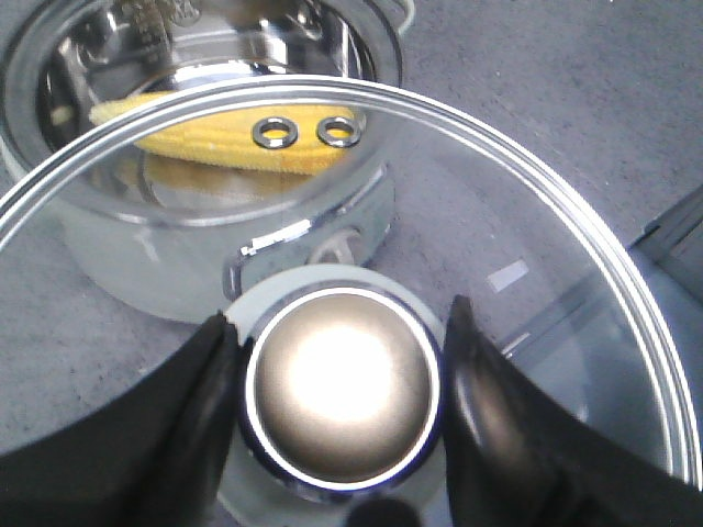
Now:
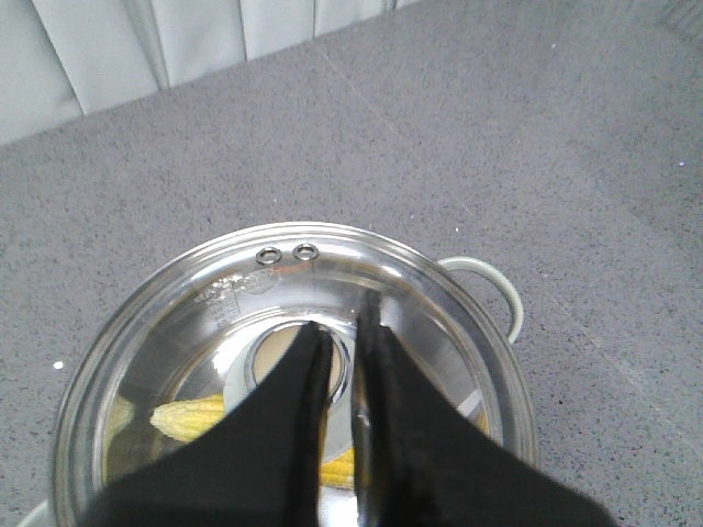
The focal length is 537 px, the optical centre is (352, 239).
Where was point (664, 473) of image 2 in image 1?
hidden
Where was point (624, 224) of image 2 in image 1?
[544, 21]
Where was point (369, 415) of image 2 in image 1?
on the gripper
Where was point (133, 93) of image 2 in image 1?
out of view
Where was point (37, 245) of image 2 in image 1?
out of view
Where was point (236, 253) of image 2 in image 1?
out of view
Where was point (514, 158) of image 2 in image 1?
out of view
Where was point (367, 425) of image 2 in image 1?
on the gripper
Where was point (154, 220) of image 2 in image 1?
hidden
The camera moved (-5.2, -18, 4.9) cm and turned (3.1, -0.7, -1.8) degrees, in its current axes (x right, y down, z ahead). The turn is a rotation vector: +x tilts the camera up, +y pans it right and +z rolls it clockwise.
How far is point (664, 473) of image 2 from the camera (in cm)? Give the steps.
Same point in image 1: hidden, so can't triangulate
Depth ≈ 40.2 cm
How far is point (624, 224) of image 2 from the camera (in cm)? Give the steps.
Same point in image 1: (544, 21)
Lens distortion: small
With the camera's turn undone = (544, 21) rotated by (-3.1, 0.7, 1.8) degrees = (554, 59)
Disparity in y = 59 - 224 = -165 px
Pixels from centre = 59 - 239 = -180 px
Depth = (focal length · move down - pixels from centre · move ahead) / disparity = (537 · (-18) - (-180) · 4.9) / (-165) = (-9666 - (-882)) / (-165) = -8784 / (-165) = 53.2 cm
